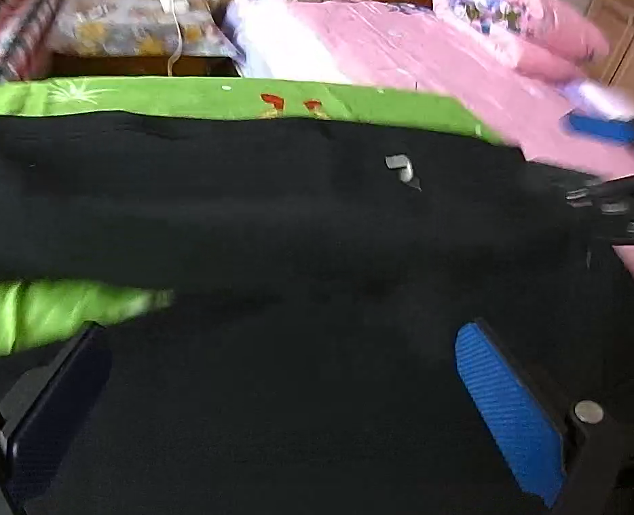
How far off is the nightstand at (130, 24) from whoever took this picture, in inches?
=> The depth is 36.6 inches.
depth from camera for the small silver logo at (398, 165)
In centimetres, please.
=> Close to 37.7 centimetres.
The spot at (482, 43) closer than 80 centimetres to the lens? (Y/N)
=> N
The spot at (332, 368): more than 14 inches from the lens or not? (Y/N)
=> N
